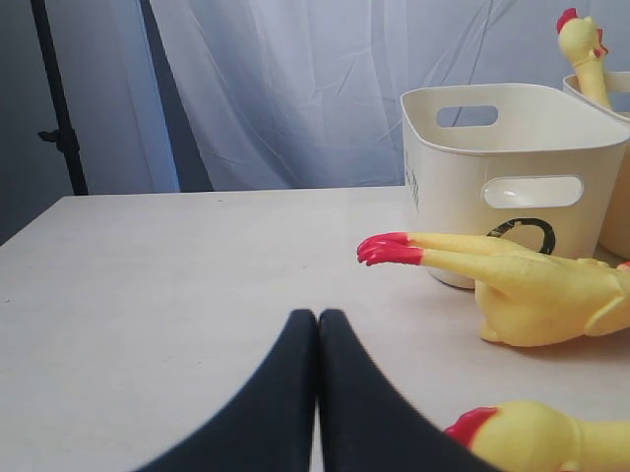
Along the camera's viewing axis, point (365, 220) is 0.616m out.
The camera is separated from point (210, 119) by 0.933m.
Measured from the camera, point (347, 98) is 0.827m away.
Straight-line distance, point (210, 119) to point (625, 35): 0.701m.
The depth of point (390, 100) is 0.816m.
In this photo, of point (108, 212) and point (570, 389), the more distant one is point (108, 212).
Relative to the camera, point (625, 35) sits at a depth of 0.732m.
